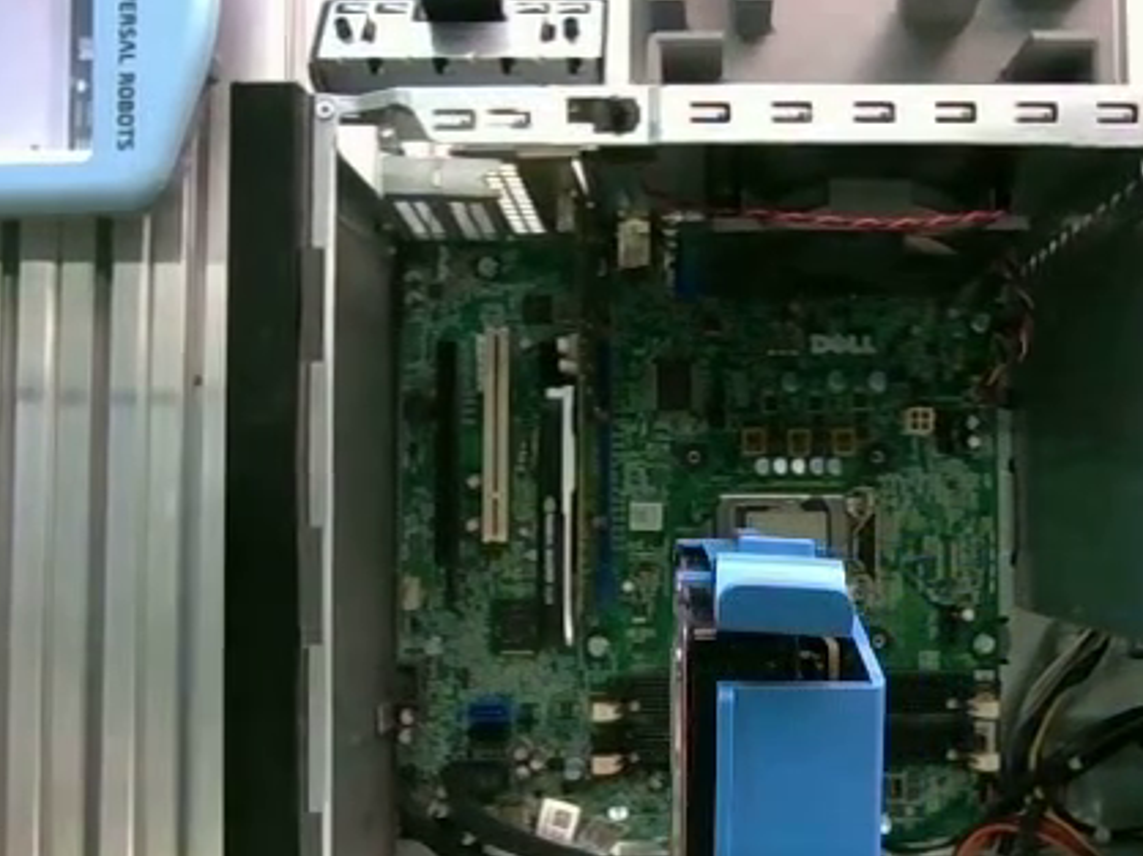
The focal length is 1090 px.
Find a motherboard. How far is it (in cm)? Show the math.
Pixel: (619, 397)
Edges: (400, 536), (996, 536)
Apparent size = 996 - 400 = 596 px
True size ≈ 24.2 cm
Distance = focal length * true size / apparent size = 1090 * 24.2 / 596 = 44.3 cm
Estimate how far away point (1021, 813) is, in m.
0.41
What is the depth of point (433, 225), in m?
0.41
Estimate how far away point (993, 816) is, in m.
0.42
